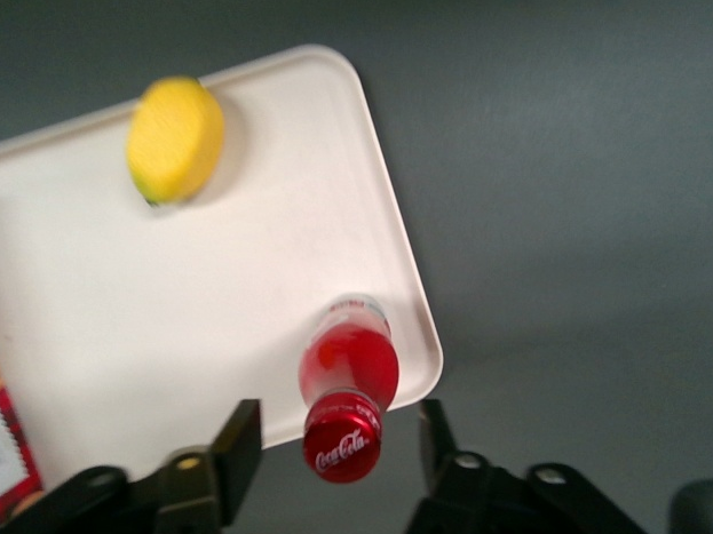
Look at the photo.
(1) how far is it the spot at pixel (94, 492) to the spot at pixel (332, 493)
Give it in centimeters. Return JSON.
Solution: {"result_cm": 27.2}
(2) How far is the upright small red coke bottle located at (348, 388) away from the spot at pixel (611, 276) in centimeters? Return JSON.
Solution: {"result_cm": 24.8}
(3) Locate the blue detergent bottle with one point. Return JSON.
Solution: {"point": null}
(4) I want to know how far the spot at pixel (125, 413) is from the camera. Give it in centimeters. Return JSON.
Solution: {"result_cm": 33.1}
